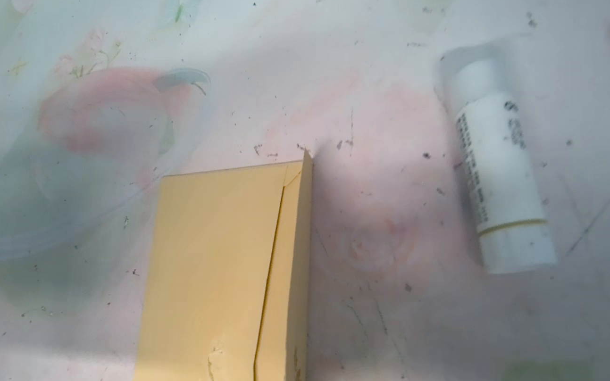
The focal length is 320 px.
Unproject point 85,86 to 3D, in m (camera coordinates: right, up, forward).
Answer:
(-0.195, 0.084, 0.285)

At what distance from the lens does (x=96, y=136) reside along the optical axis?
260 mm

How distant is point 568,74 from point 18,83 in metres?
0.443

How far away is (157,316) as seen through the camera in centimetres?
18.9

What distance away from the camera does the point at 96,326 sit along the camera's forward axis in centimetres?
20.0

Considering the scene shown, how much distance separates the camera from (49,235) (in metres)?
0.240

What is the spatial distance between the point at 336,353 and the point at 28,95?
0.361 metres

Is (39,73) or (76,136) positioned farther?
(39,73)

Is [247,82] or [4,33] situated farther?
[4,33]

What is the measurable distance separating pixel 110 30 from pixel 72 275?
208mm

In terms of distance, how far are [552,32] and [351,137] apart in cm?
11.0

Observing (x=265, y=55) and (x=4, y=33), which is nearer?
(x=265, y=55)

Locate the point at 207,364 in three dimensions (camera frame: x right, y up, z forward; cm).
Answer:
(-5.6, -9.4, 17.0)

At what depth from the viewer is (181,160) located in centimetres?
22.6

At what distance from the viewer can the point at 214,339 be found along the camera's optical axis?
17.4cm

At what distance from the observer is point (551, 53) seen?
0.592 ft

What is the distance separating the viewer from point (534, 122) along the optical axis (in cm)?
17.0

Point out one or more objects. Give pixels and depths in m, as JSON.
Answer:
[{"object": "white glue stick", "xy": [497, 170], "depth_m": 0.143}]
